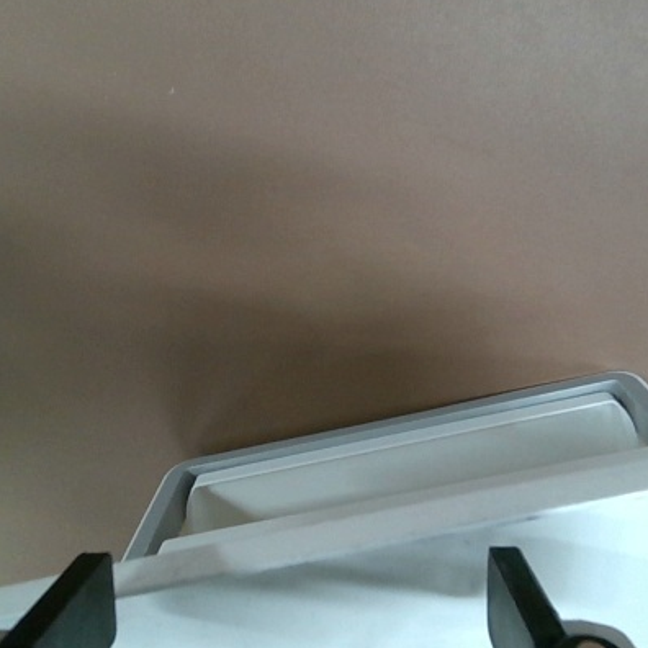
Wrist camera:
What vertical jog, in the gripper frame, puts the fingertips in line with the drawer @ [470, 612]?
Down by 0.6 inches
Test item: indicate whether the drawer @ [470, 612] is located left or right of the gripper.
Right
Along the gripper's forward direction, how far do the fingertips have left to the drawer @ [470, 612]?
0.2 inches
